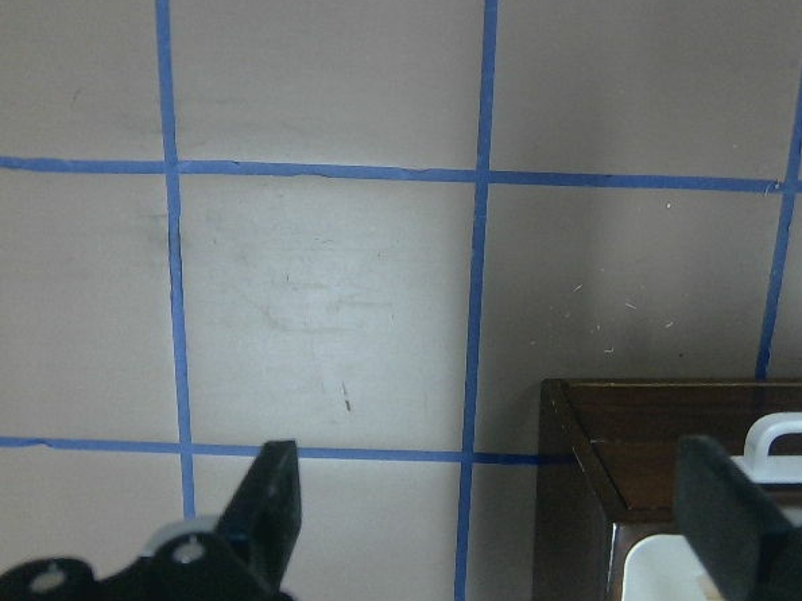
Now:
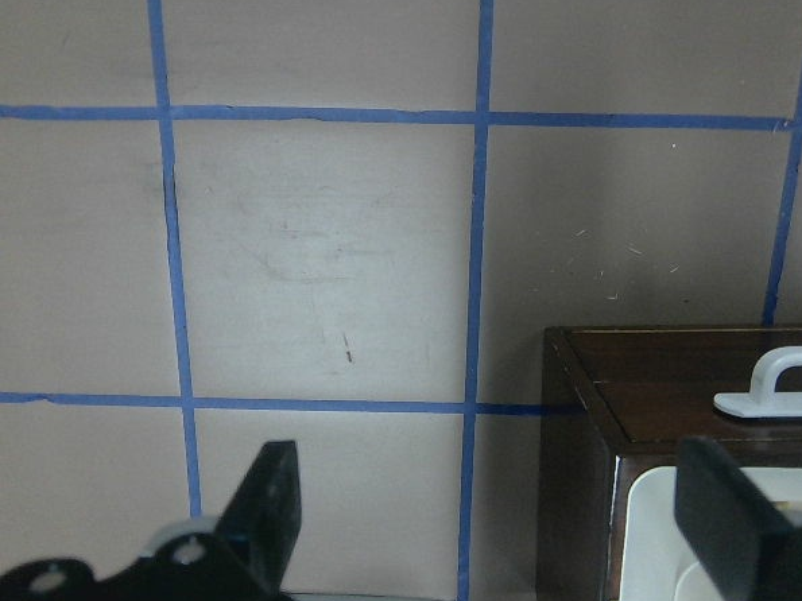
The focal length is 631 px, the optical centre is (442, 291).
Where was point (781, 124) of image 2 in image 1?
[772, 187]
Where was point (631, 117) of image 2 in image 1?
[627, 178]
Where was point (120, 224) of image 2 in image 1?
[125, 273]
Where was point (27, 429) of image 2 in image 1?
[25, 474]
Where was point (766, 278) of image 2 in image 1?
[758, 334]
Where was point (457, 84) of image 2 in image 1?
[458, 143]
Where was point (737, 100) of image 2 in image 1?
[730, 163]
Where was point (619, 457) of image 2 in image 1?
[615, 525]
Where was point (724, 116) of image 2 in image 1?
[717, 178]
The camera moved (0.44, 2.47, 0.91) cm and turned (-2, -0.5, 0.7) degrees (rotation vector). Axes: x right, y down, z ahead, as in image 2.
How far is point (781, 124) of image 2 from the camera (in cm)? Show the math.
Match in image 1: (772, 187)
Lens distortion: small
Corrected for the turn = (772, 187) rotated by (2, 0.5, -0.7) degrees = (780, 160)
Parallax in y = 160 - 124 = 36 px
Pixels from centre = 160 - 291 = -131 px
Depth = (focal length · move down - pixels from centre · move ahead) / parallax = (631 · 2.47 - (-131) · 0.91) / 36 = (1558.57 - (-119.21)) / 36 = 1677.78 / 36 = 46.6 cm
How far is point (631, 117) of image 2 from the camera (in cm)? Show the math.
Match in image 1: (627, 178)
Lens distortion: small
Corrected for the turn = (627, 178) rotated by (2, 0.5, -0.7) degrees = (633, 152)
Parallax in y = 152 - 117 = 35 px
Pixels from centre = 152 - 291 = -139 px
Depth = (focal length · move down - pixels from centre · move ahead) / parallax = (631 · 2.47 - (-139) · 0.91) / 35 = (1558.57 - (-126.49)) / 35 = 1685.06 / 35 = 48.1 cm
